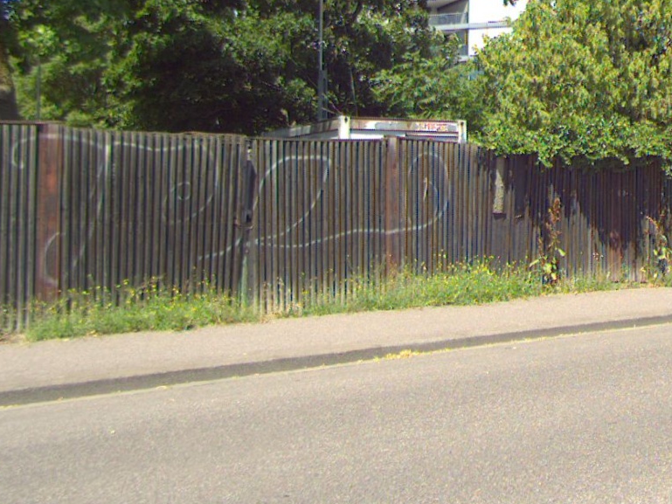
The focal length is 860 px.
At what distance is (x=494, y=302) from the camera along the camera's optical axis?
34.2ft

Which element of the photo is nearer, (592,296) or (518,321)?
(518,321)

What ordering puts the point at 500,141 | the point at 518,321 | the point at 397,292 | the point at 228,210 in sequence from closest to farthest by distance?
the point at 518,321, the point at 228,210, the point at 397,292, the point at 500,141

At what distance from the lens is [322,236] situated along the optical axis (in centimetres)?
1077

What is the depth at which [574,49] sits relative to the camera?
15630 millimetres

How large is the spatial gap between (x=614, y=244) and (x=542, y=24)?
531cm

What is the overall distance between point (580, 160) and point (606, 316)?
3.53m

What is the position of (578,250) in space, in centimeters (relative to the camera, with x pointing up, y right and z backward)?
(0, 366, -1269)

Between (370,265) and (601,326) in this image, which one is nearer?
(601,326)

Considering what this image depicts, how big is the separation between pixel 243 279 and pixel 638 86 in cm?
871

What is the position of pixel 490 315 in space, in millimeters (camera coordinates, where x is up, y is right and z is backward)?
(-686, 1710, -9432)

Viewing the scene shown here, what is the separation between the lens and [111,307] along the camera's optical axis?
31.1ft

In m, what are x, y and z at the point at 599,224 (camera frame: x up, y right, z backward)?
(0.39, 4.08, -12.88)

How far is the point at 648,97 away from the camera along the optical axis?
49.4ft

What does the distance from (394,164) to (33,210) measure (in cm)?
418

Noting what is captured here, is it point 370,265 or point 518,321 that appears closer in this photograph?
point 518,321

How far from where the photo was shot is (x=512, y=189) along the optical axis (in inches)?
472

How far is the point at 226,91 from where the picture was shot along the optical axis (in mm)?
31255

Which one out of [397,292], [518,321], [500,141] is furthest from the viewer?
[500,141]

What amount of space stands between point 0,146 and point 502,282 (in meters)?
6.04

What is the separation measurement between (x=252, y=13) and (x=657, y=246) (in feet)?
70.4

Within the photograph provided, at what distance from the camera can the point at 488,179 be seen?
11.7m

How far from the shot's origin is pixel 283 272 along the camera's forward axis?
10532 mm
